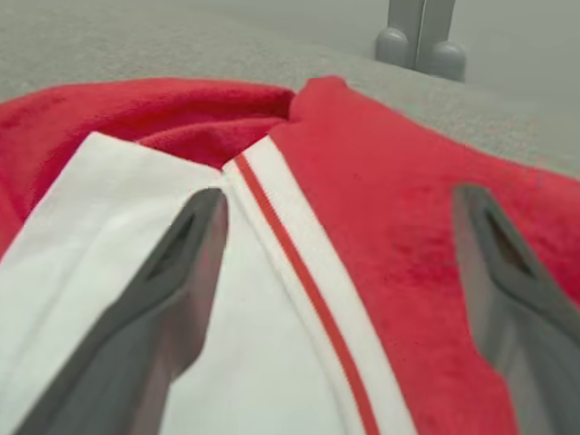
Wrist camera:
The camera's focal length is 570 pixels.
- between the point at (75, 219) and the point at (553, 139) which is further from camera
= point at (553, 139)
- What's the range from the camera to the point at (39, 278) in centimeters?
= 16.4
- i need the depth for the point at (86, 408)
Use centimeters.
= 6.9
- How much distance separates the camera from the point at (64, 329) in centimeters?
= 15.7
